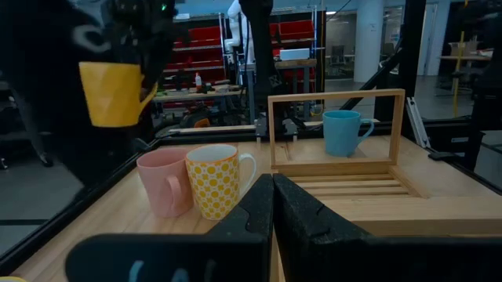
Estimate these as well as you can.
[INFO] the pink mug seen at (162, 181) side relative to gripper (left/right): left
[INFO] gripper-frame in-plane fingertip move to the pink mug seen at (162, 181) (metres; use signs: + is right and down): -0.151, 0.135
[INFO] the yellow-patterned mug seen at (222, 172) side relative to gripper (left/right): left
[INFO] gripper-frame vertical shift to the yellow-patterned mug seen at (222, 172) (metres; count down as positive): 0.113
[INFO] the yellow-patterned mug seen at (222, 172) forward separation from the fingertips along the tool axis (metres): 0.242
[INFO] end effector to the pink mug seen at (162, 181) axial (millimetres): 254
